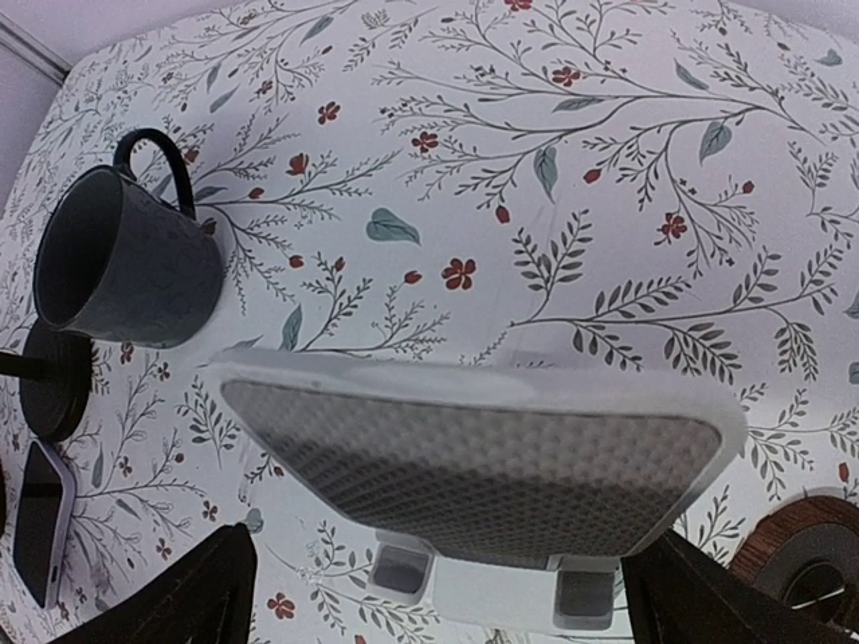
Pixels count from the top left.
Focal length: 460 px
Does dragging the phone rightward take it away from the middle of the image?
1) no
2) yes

1

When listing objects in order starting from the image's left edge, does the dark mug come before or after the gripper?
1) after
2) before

2

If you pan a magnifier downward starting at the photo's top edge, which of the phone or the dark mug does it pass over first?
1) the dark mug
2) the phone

1

